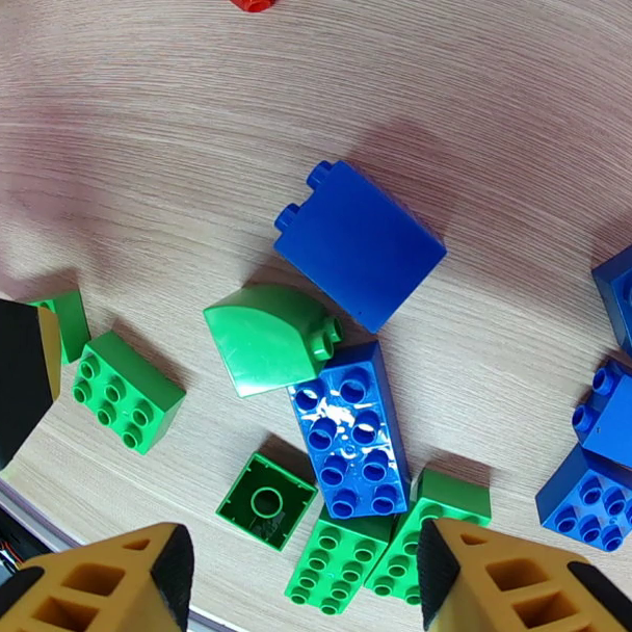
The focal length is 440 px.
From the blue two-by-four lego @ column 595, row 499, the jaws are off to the left as seen in the photo.
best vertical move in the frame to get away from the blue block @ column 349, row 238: down
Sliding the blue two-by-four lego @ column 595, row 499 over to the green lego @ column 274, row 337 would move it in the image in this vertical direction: up.
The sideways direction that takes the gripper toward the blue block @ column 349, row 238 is right.
